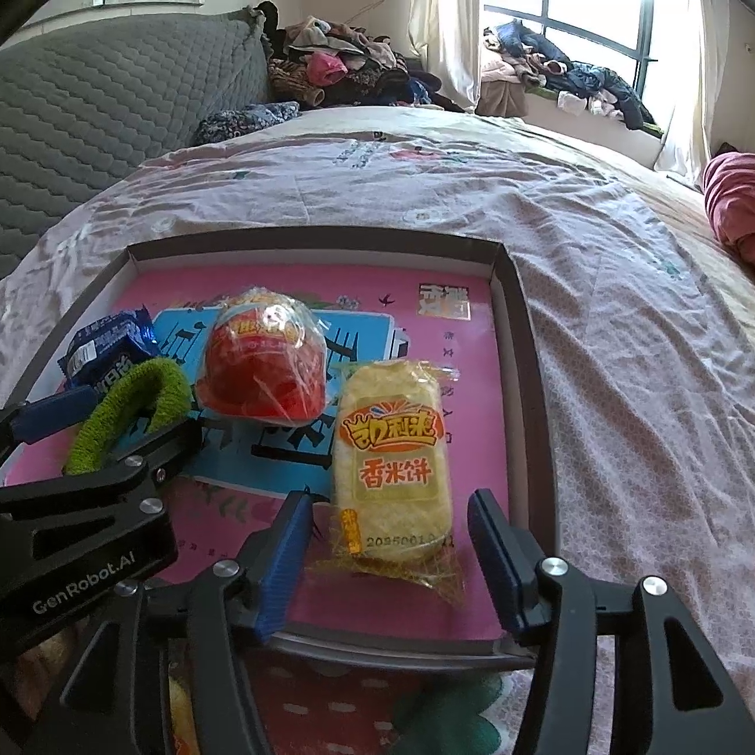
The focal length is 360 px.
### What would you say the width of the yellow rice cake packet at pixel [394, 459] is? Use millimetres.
39 millimetres

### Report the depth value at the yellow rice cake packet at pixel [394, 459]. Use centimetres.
11.8 centimetres

